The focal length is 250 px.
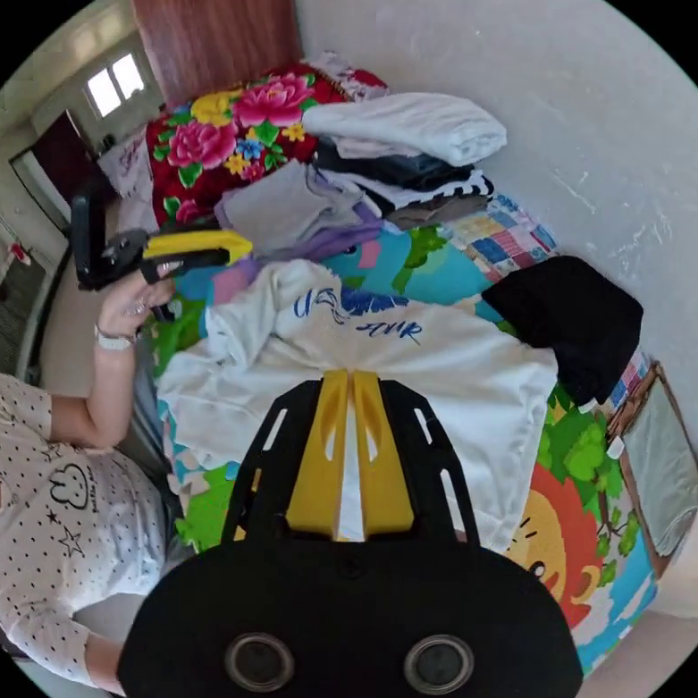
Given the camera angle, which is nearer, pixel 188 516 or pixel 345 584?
pixel 345 584

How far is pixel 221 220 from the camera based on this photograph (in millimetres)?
575

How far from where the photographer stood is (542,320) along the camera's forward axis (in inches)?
13.85

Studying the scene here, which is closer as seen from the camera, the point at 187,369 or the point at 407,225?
the point at 187,369

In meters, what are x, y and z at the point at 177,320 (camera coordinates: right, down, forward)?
(-0.372, -0.069, 0.478)

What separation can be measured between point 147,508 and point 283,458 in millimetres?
648

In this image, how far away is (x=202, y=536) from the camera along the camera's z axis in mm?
277

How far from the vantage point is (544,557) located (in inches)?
8.78

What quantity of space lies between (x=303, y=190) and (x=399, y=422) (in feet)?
2.048

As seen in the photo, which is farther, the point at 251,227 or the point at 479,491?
the point at 251,227

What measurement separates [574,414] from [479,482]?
228mm

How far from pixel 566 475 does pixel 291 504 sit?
450 millimetres

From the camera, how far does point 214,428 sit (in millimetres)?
348

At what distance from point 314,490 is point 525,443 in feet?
1.171

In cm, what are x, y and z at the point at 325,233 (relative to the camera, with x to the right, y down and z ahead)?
(-4.5, -22.5, 46.8)

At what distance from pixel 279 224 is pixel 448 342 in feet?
1.330

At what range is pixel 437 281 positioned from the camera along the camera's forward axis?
18.29 inches

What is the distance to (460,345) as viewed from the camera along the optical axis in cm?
34.5

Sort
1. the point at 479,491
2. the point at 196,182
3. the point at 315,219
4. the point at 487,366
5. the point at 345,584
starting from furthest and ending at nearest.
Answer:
the point at 196,182 → the point at 315,219 → the point at 487,366 → the point at 479,491 → the point at 345,584

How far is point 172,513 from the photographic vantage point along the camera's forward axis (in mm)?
462

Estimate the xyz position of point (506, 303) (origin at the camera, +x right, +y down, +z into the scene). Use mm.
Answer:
(282, -87, 402)

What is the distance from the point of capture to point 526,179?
47.9cm

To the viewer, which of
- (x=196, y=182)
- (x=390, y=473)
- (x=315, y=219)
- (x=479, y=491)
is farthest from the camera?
(x=196, y=182)
